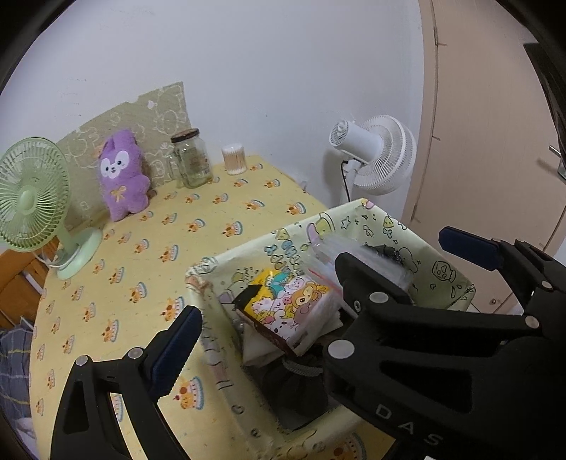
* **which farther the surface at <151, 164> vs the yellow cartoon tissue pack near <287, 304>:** The surface at <151, 164>.
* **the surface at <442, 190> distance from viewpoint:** 35 inches.
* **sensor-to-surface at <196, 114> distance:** 19 inches.
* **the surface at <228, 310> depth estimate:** 8 inches.
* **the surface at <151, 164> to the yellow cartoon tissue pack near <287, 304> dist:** 23 inches.
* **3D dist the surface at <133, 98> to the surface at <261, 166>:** 17 inches.
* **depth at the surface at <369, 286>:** 3 inches.
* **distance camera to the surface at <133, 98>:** 14 inches.
